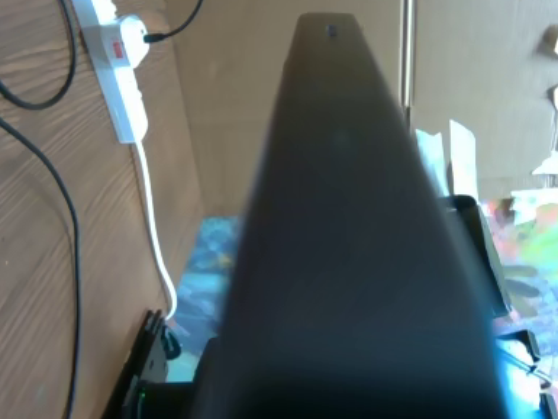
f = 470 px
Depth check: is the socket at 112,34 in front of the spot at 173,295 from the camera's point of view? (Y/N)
Y
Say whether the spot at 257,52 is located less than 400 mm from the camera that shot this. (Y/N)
N
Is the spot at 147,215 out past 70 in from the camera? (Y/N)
N
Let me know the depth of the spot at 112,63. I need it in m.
The camera is 0.545 m from the spot at 112,63.
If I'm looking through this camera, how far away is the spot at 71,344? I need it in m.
Looks like 0.462 m.
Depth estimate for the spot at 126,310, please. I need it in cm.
59.8 cm from the camera.
